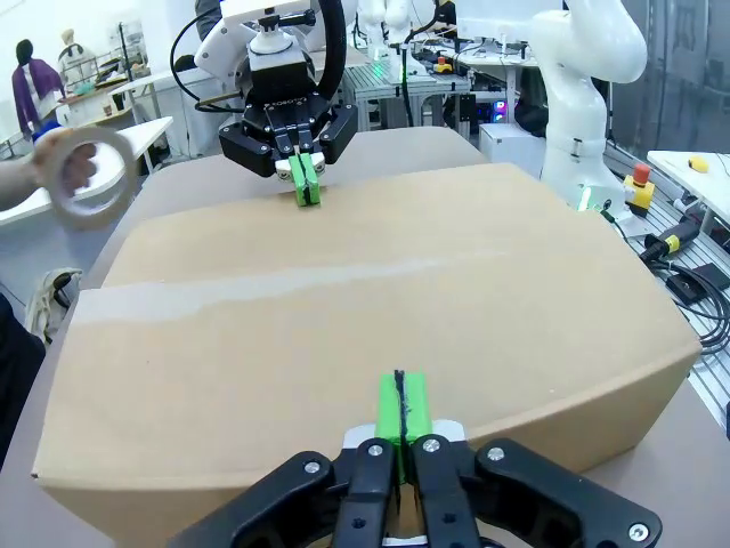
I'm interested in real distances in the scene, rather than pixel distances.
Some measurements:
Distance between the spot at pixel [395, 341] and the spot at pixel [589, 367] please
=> 8.5 cm.
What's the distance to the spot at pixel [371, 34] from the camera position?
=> 220.3 cm.
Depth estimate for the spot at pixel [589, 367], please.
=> 15.5 cm.
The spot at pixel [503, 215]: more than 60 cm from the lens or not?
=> No.
